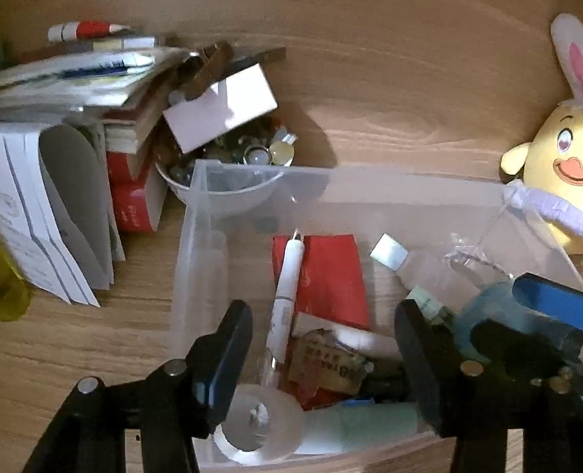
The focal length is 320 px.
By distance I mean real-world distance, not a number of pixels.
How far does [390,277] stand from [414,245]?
4.2cm

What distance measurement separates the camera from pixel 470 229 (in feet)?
0.813

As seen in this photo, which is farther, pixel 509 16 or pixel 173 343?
pixel 509 16

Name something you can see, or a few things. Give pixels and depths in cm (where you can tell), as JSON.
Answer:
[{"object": "clear tape roll", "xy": [256, 426]}, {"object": "white pen", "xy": [284, 293], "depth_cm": 17.6}, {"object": "small bottle", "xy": [419, 265], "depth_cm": 21.9}, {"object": "worktop", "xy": [68, 357], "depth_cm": 15.7}, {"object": "red packet", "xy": [332, 278], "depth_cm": 19.5}]

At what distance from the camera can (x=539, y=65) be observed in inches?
9.16

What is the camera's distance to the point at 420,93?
26.8 cm

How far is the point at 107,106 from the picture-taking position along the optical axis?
0.382 feet

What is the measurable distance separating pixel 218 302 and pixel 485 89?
0.328 meters

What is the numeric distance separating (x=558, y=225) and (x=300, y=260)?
0.873 feet

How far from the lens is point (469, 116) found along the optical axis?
0.942 feet

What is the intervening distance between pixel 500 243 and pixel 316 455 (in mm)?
232

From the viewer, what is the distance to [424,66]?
9.69 inches

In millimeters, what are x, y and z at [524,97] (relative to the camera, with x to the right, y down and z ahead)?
(268, -163, 266)

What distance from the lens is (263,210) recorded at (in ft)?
0.682

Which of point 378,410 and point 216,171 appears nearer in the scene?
point 378,410

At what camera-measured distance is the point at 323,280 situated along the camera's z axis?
0.633 ft

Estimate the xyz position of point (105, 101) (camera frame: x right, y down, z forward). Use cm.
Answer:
(-8.7, -6.0, 11.6)

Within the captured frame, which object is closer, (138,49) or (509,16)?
(138,49)
